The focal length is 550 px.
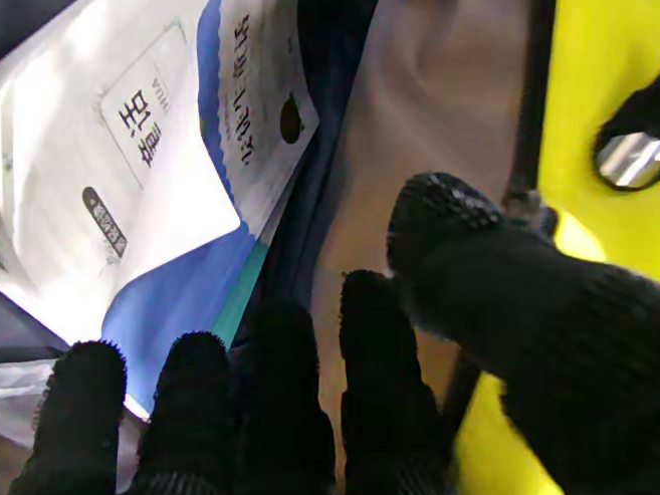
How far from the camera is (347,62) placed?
29.6 cm

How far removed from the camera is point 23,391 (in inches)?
7.79

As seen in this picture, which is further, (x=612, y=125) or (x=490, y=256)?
(x=612, y=125)

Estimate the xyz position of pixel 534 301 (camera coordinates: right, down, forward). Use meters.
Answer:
(0.023, 0.006, 0.064)

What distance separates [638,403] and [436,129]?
0.152 m

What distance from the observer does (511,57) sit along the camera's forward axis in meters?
0.194

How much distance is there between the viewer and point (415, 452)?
10.0 cm

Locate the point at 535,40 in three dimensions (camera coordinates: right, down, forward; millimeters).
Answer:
(71, -72, 187)

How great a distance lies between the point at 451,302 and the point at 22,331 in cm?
17.9

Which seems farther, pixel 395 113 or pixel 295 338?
pixel 395 113

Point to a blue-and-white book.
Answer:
(160,150)

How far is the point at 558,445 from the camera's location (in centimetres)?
6.0

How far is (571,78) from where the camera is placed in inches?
7.07

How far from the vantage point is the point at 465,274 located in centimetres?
7.2

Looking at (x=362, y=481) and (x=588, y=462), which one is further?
(x=362, y=481)

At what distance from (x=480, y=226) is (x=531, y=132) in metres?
0.124

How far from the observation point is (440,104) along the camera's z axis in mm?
195

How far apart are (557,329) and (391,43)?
0.576ft
